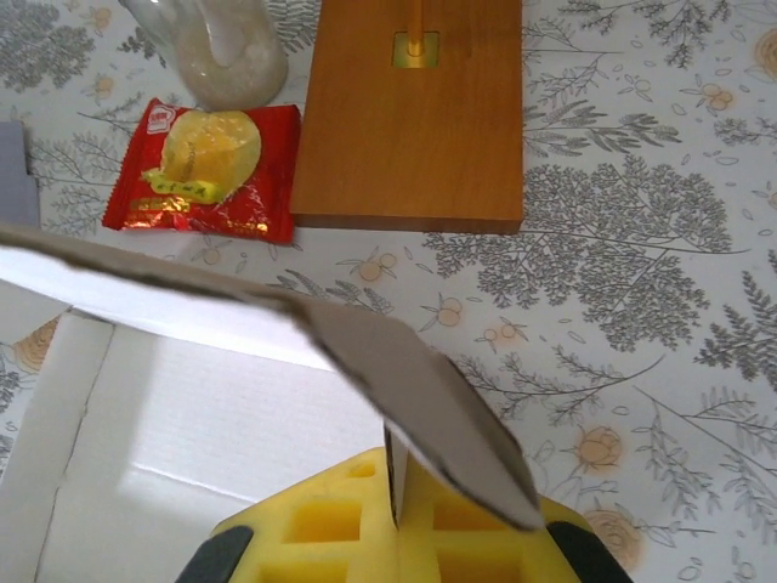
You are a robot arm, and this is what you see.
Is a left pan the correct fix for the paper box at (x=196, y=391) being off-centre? yes
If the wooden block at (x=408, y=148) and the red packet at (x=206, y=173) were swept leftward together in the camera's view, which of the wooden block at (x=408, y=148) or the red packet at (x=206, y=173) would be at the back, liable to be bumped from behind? the wooden block
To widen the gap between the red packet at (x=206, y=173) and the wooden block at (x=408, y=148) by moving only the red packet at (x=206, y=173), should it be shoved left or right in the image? left
